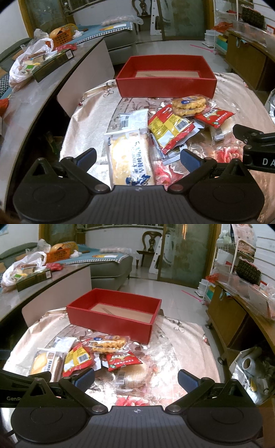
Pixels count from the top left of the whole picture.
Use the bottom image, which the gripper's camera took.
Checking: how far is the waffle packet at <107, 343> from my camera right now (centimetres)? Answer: 26.7cm
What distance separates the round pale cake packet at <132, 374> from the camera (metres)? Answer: 0.241m
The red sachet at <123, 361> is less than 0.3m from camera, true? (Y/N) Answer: Y
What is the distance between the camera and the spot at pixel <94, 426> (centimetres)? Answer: 4.3cm
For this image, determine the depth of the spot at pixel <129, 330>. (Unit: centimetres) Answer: 34.3cm
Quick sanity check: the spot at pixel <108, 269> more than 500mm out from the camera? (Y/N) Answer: Y
